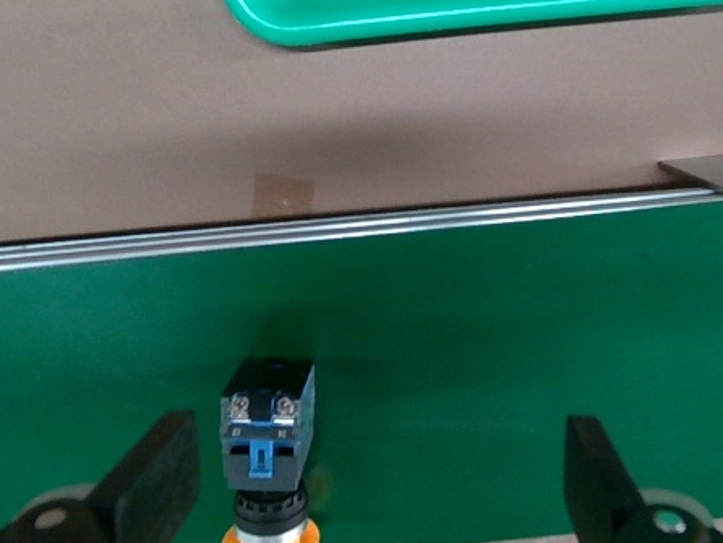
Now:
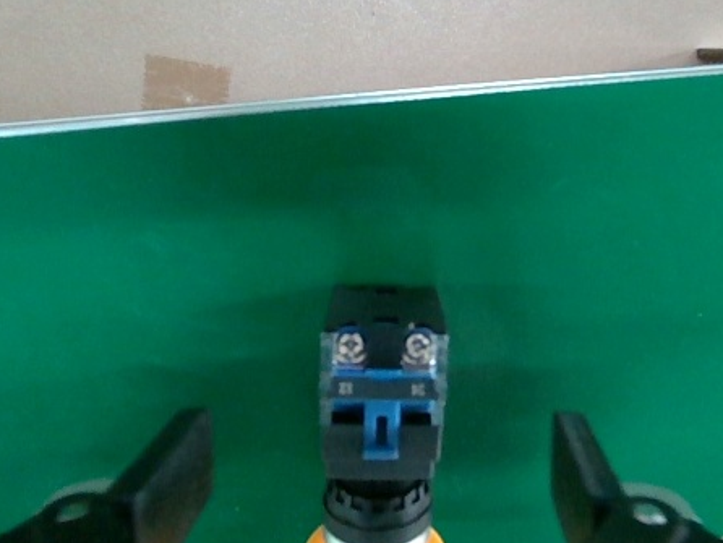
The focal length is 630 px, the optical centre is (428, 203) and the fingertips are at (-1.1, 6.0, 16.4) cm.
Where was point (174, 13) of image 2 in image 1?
[275, 146]
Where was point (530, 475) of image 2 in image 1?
[523, 479]
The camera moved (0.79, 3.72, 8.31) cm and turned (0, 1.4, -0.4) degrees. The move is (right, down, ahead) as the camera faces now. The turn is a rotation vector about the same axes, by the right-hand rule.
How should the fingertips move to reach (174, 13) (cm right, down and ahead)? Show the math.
Same point in image 1: (275, 146)
Lens distortion: small
With the camera's turn undone = (275, 146) rotated by (0, -1.4, 0.4) degrees = (259, 145)
Disparity in y = 145 - 13 = 132 px
Pixels from centre = 145 - 203 = -58 px
Depth = (focal length × move down - pixels from centre × move ahead) / disparity = (630 × 3.72 - (-58) × 8.31) / 132 = (2343.6 - (-481.98)) / 132 = 2825.58 / 132 = 21.4 cm
Right of the camera = (x - centre x) × depth / focal length = (174 - 428) × 21.4 / 630 = -8.6 cm
Down from the camera = (y - centre y) × depth / focal length = (13 - 203) × 21.4 / 630 = -6.5 cm
Offset = (right, down, depth) - fingertips = (-8.6, -6.5, 21.4) - (-1.1, 6.0, 16.4) = (-7.5, -12.5, 5.0) cm
Between the fingers? no
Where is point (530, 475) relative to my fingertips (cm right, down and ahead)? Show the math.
Same point in image 1: (523, 479)
Lens distortion: small, but the shift is too small to rely on once the turn is undone
Depth by eye ≈ 18.9 cm
Right of the camera = (x - centre x) × depth / focal length = (530 - 428) × 18.9 / 630 = 3.1 cm
Down from the camera = (y - centre y) × depth / focal length = (475 - 203) × 18.9 / 630 = 8.2 cm
Offset = (right, down, depth) - fingertips = (3.1, 8.2, 18.9) - (-1.1, 6.0, 16.4) = (4.2, 2.2, 2.5) cm
Between the fingers? no
